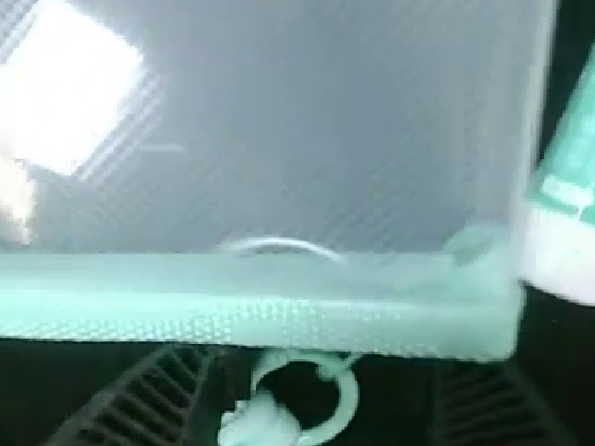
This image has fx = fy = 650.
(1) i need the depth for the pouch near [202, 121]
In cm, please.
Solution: Around 11.8 centimetres
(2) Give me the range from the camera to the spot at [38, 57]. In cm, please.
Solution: Around 11.6 centimetres
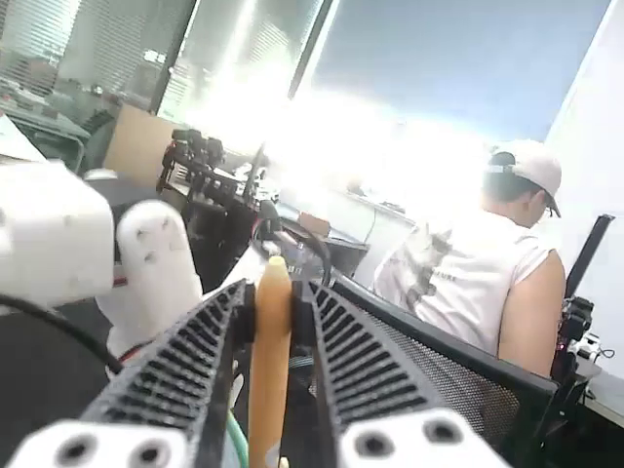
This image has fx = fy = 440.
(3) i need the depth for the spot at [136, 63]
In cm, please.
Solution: Around 270.2 centimetres
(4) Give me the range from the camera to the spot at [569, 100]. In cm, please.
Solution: Around 239.7 centimetres
